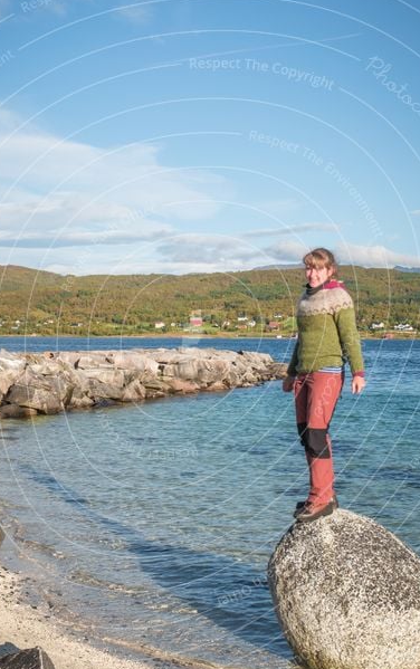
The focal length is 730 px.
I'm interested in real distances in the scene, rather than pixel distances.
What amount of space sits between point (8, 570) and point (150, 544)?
348 cm

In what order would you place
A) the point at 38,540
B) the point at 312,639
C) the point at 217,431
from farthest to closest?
the point at 217,431
the point at 38,540
the point at 312,639

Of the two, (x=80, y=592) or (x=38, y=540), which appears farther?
(x=38, y=540)

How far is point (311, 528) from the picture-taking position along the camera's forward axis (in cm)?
966

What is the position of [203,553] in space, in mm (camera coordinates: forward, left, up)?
(15005, 128, -4592)

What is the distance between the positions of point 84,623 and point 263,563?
4.48 m

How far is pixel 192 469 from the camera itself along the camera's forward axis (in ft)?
85.3

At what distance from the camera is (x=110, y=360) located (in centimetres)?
5657

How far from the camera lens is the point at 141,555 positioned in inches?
586

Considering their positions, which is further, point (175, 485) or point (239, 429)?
point (239, 429)

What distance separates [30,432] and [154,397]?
22.7 metres

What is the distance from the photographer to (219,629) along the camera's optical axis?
11.0 m

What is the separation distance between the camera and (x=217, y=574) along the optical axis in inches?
537

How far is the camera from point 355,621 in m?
8.92

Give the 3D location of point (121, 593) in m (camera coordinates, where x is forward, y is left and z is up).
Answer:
(12.55, 1.57, -4.57)

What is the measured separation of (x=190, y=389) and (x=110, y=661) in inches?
2079

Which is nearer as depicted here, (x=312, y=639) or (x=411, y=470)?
(x=312, y=639)

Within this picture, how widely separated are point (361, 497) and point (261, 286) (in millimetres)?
35402

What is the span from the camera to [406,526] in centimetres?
1719

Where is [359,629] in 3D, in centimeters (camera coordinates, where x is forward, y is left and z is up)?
(888, -185, -366)

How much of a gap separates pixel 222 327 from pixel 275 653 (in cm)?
5241

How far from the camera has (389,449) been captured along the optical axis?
30.9 m

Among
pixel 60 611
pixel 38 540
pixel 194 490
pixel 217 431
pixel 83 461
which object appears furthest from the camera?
pixel 217 431
